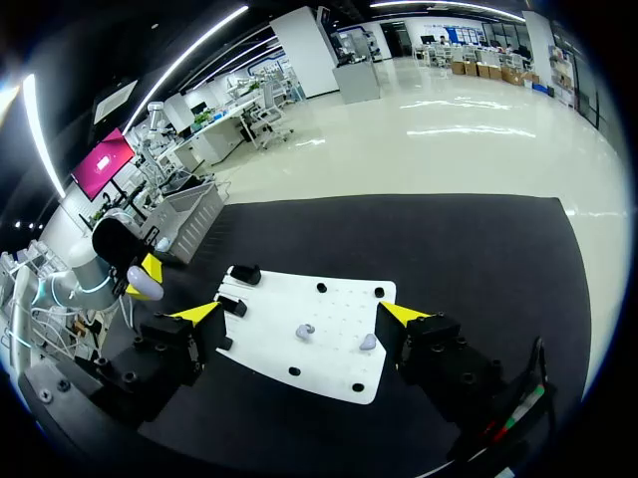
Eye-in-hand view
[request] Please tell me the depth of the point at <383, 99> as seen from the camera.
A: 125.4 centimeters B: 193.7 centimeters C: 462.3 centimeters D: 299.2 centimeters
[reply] D
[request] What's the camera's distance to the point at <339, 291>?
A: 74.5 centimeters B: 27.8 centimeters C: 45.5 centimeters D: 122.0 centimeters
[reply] B
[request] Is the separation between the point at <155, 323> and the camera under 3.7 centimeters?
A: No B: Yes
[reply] A
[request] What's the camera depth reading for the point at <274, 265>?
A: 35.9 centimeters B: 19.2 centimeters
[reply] A
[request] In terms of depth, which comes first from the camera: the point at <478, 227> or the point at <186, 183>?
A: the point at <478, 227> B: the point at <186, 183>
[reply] A
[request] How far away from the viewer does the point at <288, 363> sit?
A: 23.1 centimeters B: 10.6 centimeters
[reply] A
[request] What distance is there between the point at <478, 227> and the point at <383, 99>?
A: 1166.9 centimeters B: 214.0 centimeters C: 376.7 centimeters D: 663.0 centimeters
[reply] C
